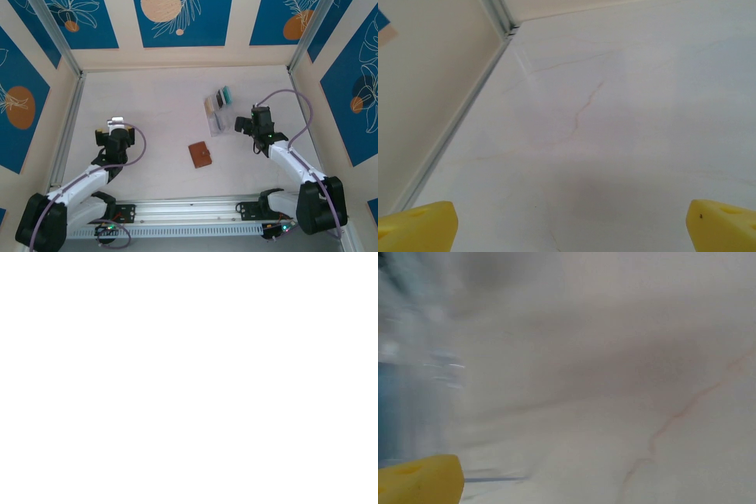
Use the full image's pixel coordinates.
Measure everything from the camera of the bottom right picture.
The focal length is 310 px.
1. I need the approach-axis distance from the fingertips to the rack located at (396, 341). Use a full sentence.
Only counting the approach direction, the rack located at (396, 341) is forward of the fingertip plane by 14.5 cm.
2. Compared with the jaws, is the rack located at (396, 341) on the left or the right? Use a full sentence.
Measured against the claw, the rack located at (396, 341) lies left.
